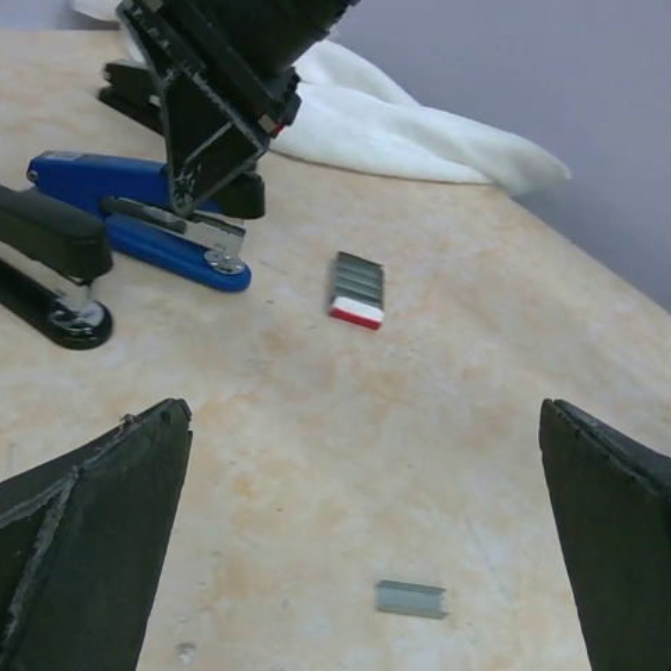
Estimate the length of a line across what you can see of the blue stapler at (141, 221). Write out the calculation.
True size ≈ 6.4 cm
Edge pixels: (138, 259), (148, 161)
Apparent size = √((148 − 138)² + (259 − 161)²) = 99 px
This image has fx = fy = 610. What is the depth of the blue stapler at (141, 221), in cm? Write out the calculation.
Distance from the camera = focal length × true size ÷ apparent size = 610 × 6.4 ÷ 99 = 39.4 cm
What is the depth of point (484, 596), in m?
0.32
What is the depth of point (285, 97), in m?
0.34
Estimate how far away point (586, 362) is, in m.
0.52
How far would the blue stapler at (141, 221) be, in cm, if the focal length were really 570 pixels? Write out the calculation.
Distance from the camera = focal length × true size ÷ apparent size = 570 × 6.4 ÷ 99 = 36.8 cm
